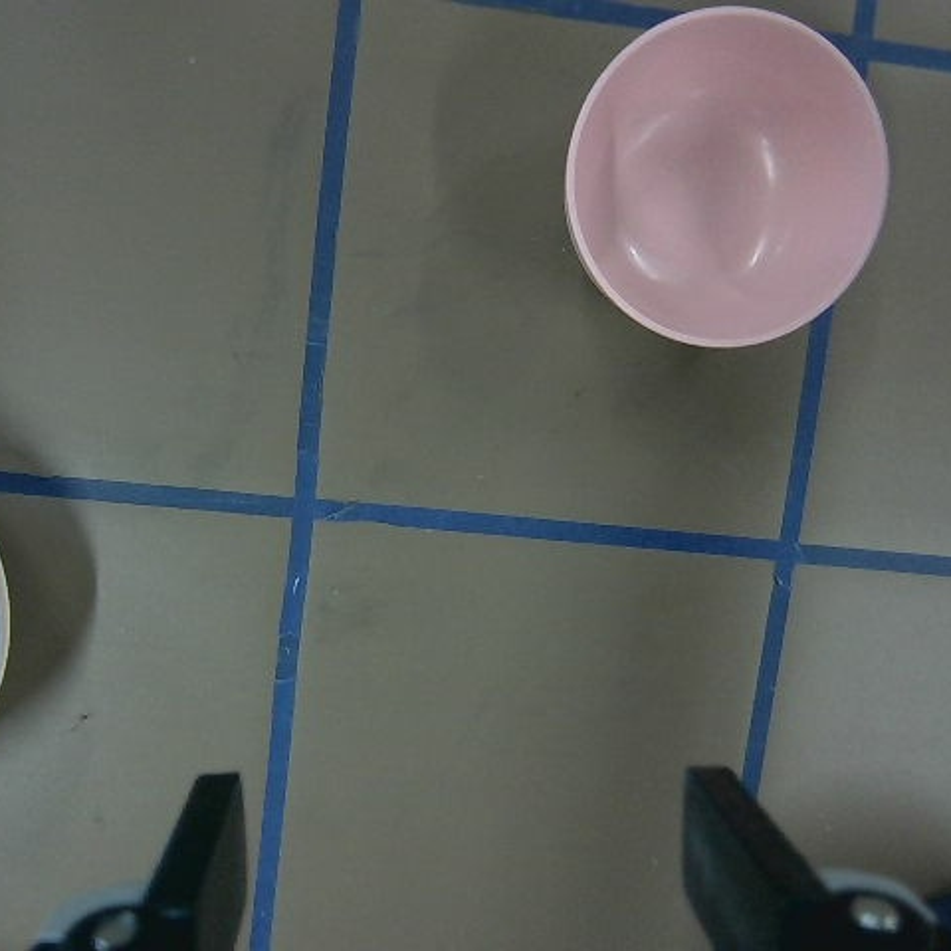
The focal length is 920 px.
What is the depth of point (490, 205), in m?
0.42
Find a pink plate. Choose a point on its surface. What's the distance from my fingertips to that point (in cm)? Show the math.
Where the fingertips would meet: pixel (460, 810), depth ~ 16.0 cm
Pink plate: pixel (730, 173), depth ~ 41.4 cm
Forward = object depth - fingertip depth = 41.4 - 16.0 = 25.4 cm
Right of the fingertips ~ 14.1 cm
Down from the fingertips ~ -19.6 cm
Total distance = sqrt(forward**2 + right**2 + down**2) = sqrt(25.4**2 + 14.1**2 + (-19.6)**2) = 35.0 cm
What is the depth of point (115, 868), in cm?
44.6
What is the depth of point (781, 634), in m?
0.46
